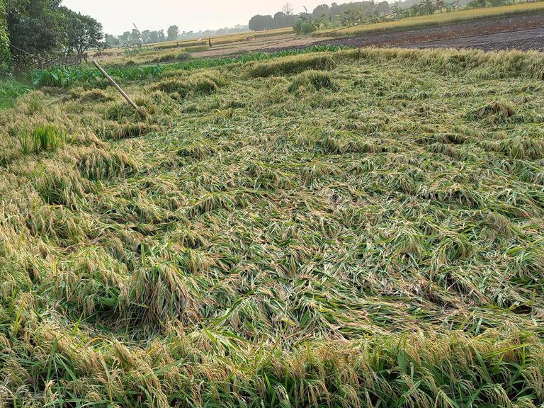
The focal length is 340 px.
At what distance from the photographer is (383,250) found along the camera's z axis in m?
2.86

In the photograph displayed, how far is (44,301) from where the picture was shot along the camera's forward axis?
2.45 meters

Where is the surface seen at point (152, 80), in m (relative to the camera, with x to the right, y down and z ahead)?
(-4.95, -5.15, 14.46)

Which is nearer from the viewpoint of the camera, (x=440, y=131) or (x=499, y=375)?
(x=499, y=375)

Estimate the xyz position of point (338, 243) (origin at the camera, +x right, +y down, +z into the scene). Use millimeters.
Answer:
(602, 355, 3070)

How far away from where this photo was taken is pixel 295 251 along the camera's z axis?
9.80 feet

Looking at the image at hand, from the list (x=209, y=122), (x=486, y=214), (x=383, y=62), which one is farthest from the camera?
(x=383, y=62)

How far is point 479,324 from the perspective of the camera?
79.7 inches

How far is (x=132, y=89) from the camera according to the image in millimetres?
11777

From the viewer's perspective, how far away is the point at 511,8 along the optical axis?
33.1 metres

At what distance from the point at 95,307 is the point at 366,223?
7.78ft

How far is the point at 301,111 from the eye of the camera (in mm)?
7705

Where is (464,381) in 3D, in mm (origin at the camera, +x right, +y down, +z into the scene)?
(921, 849, 1600)

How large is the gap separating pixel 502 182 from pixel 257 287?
305cm

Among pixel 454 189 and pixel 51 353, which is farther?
pixel 454 189

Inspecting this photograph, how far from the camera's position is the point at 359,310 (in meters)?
2.34

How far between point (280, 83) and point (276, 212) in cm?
734

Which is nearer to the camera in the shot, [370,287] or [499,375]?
[499,375]

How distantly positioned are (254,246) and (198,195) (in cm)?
141

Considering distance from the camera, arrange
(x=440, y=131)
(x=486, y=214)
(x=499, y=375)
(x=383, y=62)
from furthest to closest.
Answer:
(x=383, y=62) → (x=440, y=131) → (x=486, y=214) → (x=499, y=375)

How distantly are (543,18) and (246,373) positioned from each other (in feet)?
113

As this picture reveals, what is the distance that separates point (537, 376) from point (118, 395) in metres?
1.99

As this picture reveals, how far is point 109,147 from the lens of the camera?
571 centimetres
